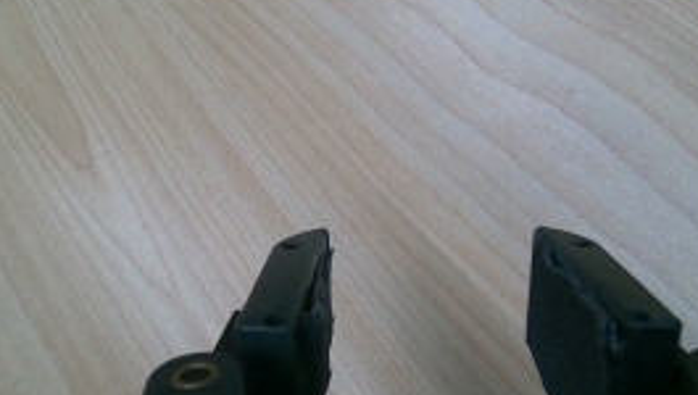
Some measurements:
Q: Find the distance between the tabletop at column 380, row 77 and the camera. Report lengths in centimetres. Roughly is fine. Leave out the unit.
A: 17
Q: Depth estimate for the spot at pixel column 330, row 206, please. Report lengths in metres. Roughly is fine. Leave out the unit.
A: 0.16
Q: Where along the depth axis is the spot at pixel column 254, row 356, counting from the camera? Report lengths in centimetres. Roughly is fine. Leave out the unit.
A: 7
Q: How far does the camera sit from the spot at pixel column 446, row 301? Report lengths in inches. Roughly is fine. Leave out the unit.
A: 6
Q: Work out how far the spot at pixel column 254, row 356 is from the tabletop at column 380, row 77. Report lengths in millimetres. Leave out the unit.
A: 113
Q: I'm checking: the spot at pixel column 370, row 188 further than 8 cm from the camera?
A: Yes
